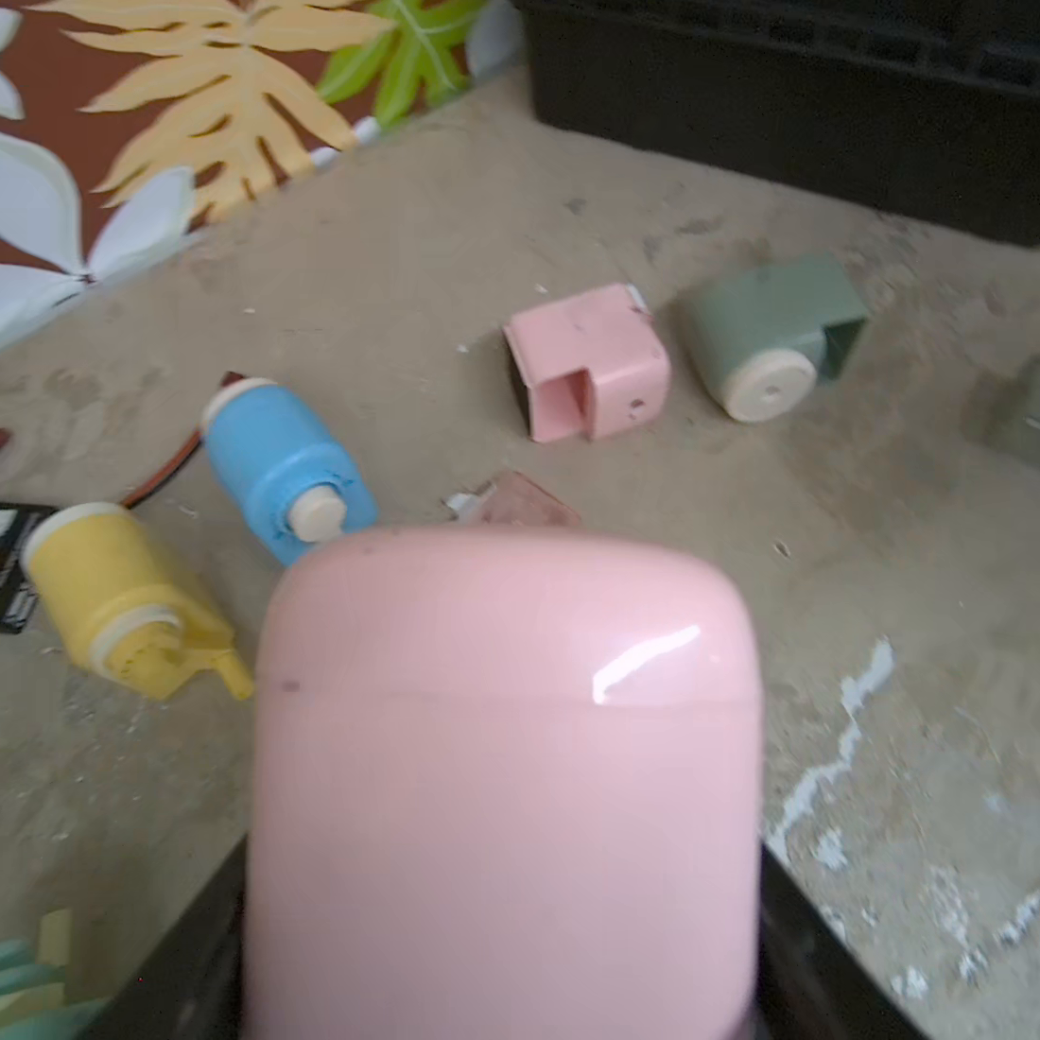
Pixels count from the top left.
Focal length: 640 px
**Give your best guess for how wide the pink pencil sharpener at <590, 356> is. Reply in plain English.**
Something like 3.0 inches.

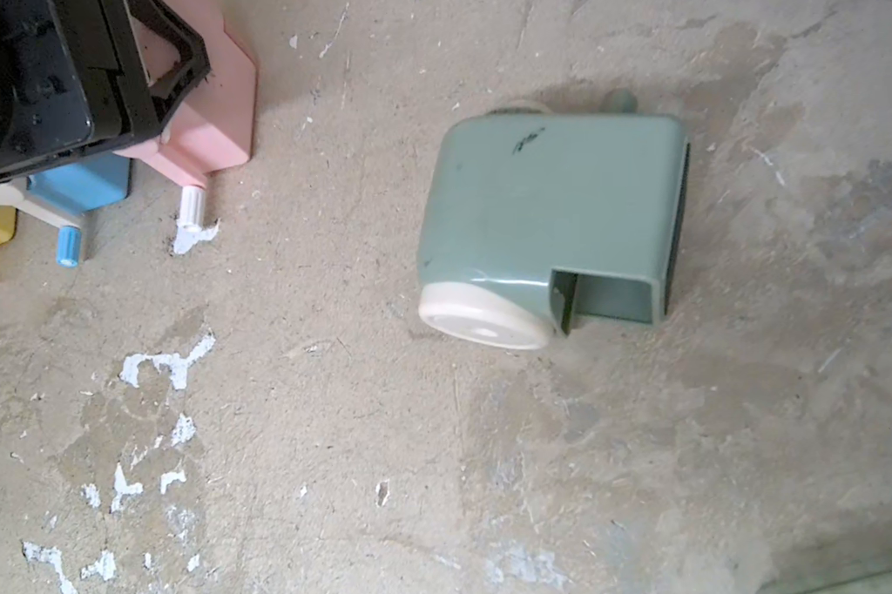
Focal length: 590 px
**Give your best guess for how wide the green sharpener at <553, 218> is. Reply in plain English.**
Something like 3.1 inches.

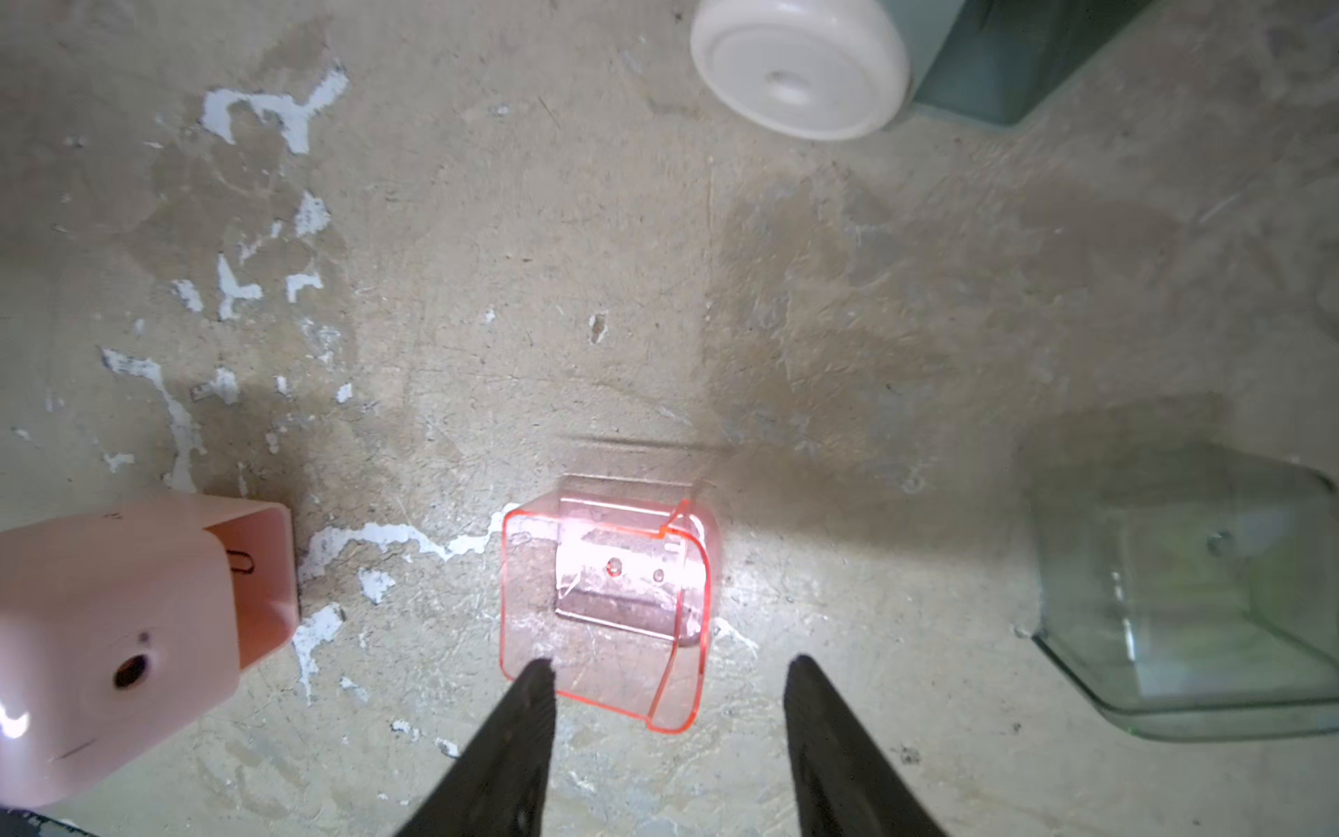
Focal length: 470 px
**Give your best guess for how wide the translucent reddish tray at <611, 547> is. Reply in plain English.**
Something like 3.0 inches.

